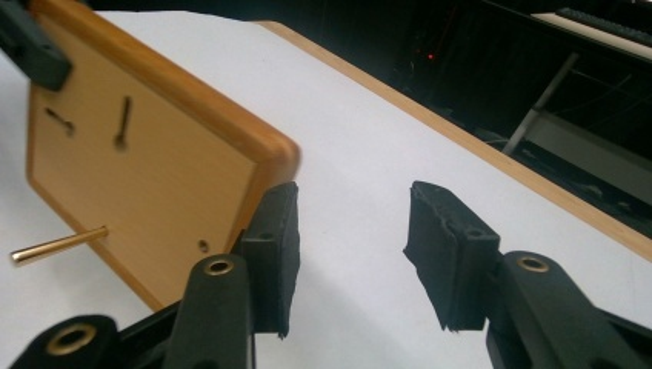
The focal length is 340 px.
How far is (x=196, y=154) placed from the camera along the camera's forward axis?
0.143 metres

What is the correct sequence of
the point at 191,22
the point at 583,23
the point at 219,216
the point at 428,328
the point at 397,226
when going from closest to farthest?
the point at 219,216 < the point at 428,328 < the point at 397,226 < the point at 191,22 < the point at 583,23

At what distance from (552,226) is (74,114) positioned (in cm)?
41.4

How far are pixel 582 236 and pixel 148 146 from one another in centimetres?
40.7

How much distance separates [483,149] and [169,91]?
15.81 inches

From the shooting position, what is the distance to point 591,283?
29.4 cm

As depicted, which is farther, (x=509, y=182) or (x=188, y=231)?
(x=509, y=182)

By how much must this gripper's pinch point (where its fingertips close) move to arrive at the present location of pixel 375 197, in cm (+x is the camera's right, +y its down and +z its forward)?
(3.7, 0.6, 19.4)

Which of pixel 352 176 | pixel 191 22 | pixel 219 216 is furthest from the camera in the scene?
pixel 191 22

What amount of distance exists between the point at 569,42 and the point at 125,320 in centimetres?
122.9

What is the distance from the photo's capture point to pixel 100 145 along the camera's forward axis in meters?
0.172

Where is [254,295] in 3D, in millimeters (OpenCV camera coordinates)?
(-15, 24, 71)

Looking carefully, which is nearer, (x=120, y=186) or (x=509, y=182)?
(x=120, y=186)

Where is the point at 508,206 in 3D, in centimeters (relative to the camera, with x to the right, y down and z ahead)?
(19.2, 2.4, 35.0)

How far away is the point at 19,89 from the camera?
0.972 feet

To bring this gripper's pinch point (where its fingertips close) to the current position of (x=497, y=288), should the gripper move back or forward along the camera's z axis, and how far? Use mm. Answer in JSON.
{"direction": "back", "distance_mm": 44}

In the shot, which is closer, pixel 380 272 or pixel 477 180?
pixel 380 272

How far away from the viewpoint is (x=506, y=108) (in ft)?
4.965

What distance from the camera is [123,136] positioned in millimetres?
162

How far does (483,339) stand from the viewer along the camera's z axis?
0.734ft

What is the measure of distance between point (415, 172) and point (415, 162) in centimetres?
2.1

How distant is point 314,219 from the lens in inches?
10.53

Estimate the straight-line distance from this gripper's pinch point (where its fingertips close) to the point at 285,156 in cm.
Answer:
3.7

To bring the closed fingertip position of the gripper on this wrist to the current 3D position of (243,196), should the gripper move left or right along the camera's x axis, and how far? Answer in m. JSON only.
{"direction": "left", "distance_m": 0.042}

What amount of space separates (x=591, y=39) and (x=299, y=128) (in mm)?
1020

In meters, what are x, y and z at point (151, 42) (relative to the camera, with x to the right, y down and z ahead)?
(-0.223, -0.182, 0.426)

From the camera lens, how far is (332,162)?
0.331 meters
